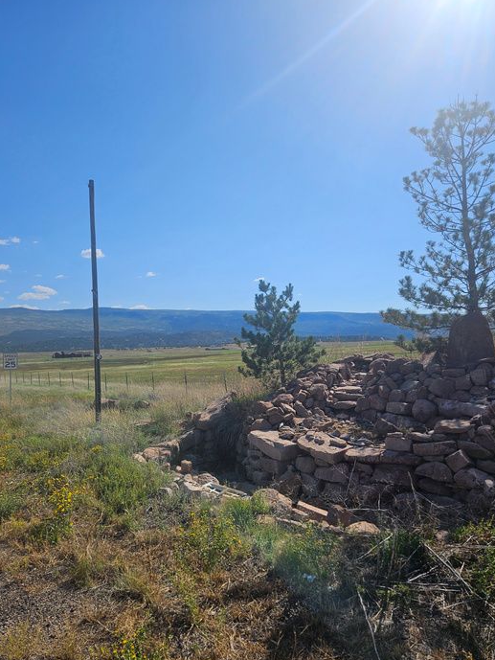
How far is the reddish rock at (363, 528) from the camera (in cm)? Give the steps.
Edge pixels: (346, 527), (380, 530)
Actual size ~ 39.1 cm
Size in pixels = sqrt((380 - 346)**2 + (530 - 527)**2) = 34 px
Focal length ~ 390 px
Distance from the camera = focal length * actual size / size in pixels = 390 * 39.1 / 34 = 448.5 cm
